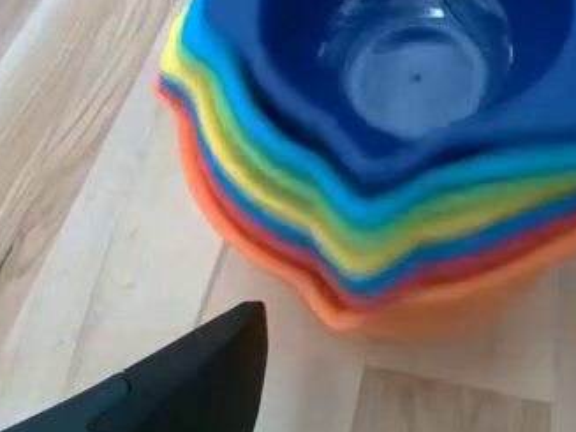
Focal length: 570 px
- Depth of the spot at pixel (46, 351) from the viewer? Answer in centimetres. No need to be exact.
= 15
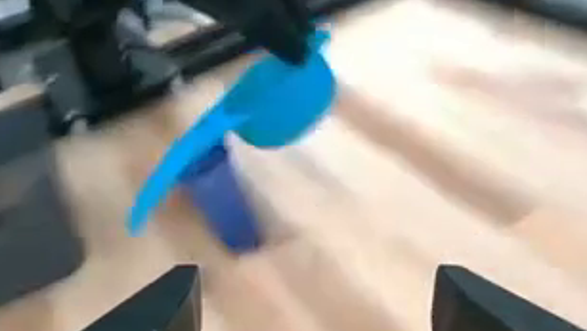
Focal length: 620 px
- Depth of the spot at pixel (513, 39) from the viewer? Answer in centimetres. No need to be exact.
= 59
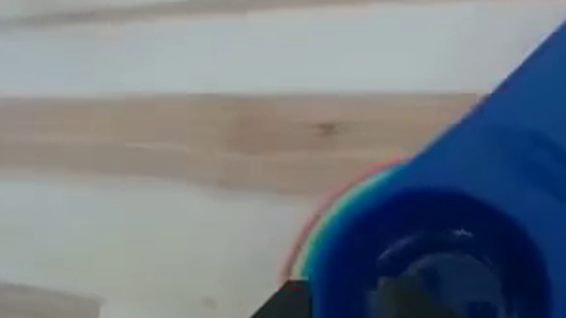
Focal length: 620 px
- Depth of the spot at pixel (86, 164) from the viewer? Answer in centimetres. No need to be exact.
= 31
